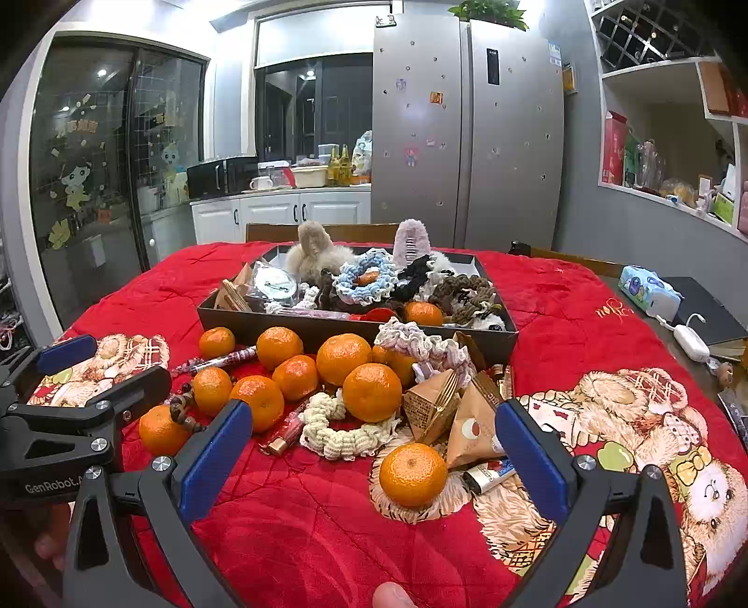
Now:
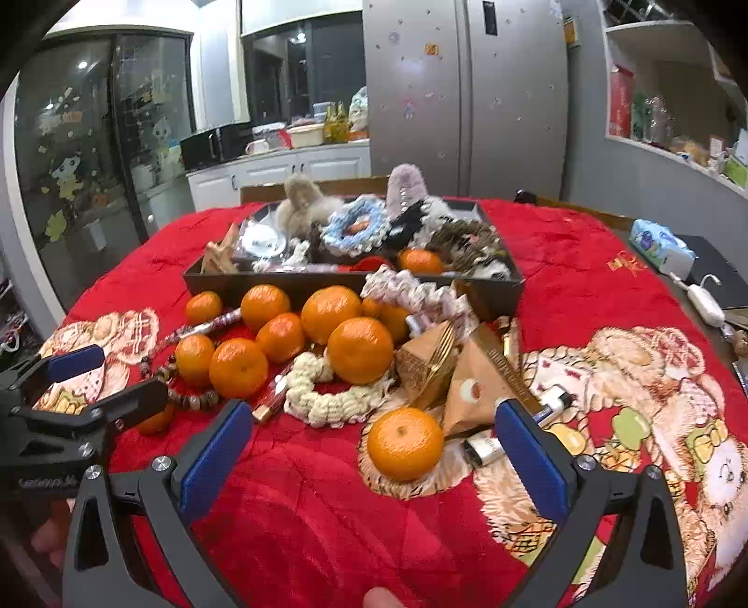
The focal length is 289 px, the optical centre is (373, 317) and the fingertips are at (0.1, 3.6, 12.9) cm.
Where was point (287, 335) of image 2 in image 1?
[303, 375]
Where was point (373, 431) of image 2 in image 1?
[386, 463]
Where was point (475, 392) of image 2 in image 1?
[475, 429]
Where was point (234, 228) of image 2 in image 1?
[247, 268]
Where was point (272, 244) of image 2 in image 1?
[284, 287]
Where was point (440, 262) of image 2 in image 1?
[441, 313]
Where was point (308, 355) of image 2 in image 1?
[323, 394]
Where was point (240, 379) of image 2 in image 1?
[259, 413]
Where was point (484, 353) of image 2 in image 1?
[483, 396]
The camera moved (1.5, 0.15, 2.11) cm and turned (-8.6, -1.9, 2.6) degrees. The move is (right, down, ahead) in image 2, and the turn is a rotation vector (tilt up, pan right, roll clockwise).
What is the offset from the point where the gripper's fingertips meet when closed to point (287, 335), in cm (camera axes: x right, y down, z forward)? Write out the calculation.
Same point in image 1: (303, 375)
Lens distortion: small
With the camera's turn undone = (303, 375) rotated by (8.6, 1.9, -2.6) degrees = (316, 333)
Disparity in x = 316 - 287 = 29 px
Pixels from centre = 316 - 373 = -57 px
Depth = (focal length × move right - pixels from centre × move ahead) / disparity = (289 × 1.5 - (-57) × 2.11) / 29 = (433.5 - (-120.27)) / 29 = 553.77 / 29 = 19.1 cm
Right of the camera = (x - centre x) × depth / focal length = (287 - 373) × 19.1 / 289 = -5.7 cm
Down from the camera = (y - centre y) × depth / focal length = (335 - 317) × 19.1 / 289 = 1.2 cm
From the fingertips = (right, down, depth) - fingertips = (-5.7, 1.2, 19.1) - (0.1, 3.6, 12.9) = (-5.8, -2.4, 6.2) cm
Is that point where the fingertips would close? no
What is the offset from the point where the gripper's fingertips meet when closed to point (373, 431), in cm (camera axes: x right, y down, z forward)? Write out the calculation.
Same point in image 1: (386, 463)
Lens distortion: small
With the camera's turn undone = (386, 463) rotated by (8.6, 1.9, -2.6) degrees = (400, 411)
Disparity in x = 400 - 373 = 27 px
Pixels from centre = 400 - 373 = 27 px
Depth = (focal length × move right - pixels from centre × move ahead) / disparity = (289 × 1.5 - 27 × 2.11) / 27 = (433.5 - 56.97) / 27 = 376.53 / 27 = 13.9 cm
Right of the camera ≈ 0.0 cm
Down from the camera ≈ 5.8 cm
From the fingertips = (right, down, depth) - fingertips = (0.0, 5.8, 13.9) - (0.1, 3.6, 12.9) = (-0.1, 2.2, 1.0) cm
Is that point where the fingertips would close? no
